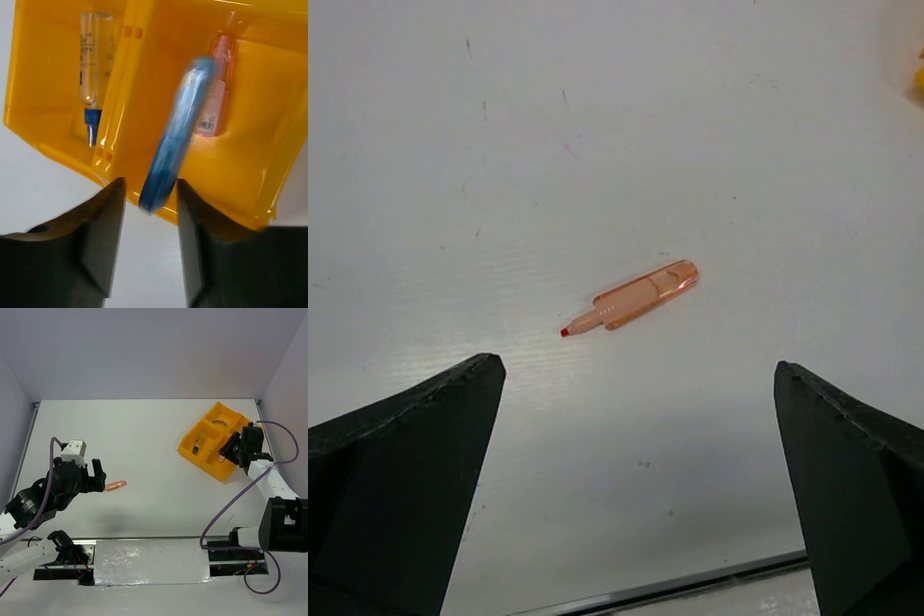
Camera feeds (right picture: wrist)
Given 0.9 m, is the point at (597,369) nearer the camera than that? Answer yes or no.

Yes.

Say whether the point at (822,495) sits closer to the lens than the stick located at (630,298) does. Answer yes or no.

Yes.

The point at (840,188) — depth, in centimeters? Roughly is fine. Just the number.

42

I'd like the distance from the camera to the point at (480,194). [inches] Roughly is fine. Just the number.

16

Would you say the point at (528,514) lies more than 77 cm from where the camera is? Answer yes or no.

No.

